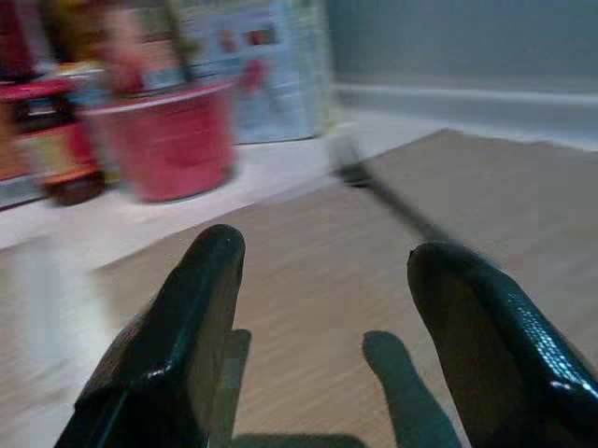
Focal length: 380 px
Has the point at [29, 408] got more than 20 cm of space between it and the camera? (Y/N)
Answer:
N
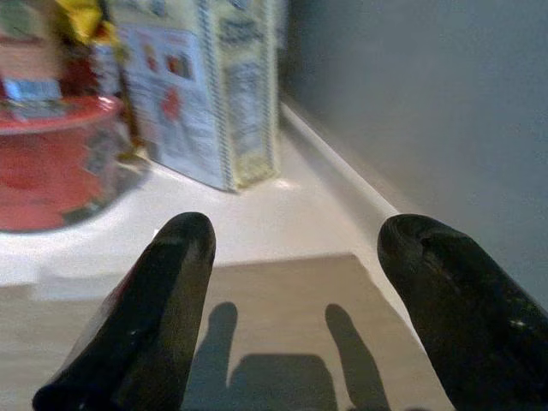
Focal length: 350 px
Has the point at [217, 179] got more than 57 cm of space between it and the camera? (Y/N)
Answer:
N
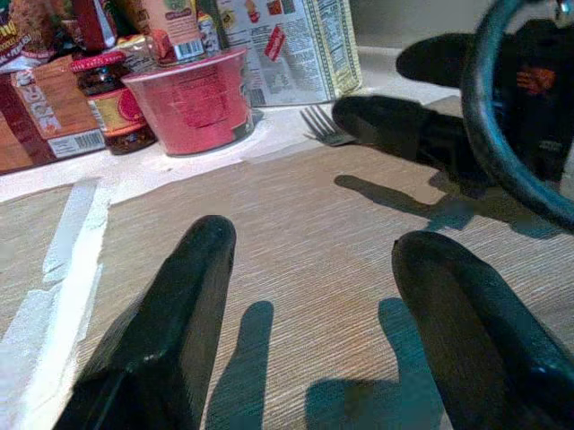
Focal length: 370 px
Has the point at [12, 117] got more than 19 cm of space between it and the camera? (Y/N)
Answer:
Y
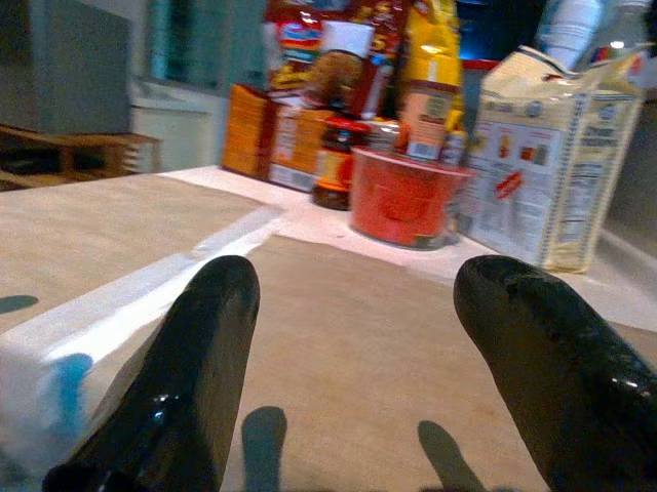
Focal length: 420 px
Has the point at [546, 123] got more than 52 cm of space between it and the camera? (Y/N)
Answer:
N
